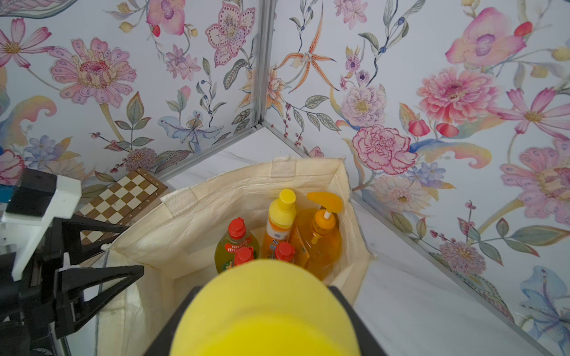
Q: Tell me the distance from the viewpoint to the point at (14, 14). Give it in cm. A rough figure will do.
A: 31 cm
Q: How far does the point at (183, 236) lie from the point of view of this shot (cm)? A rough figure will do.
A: 35 cm
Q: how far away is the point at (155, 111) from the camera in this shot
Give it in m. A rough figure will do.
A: 0.58 m
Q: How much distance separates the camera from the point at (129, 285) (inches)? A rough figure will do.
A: 10 in
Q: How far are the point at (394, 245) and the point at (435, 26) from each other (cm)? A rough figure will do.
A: 47 cm
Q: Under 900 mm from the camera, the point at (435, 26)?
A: Yes
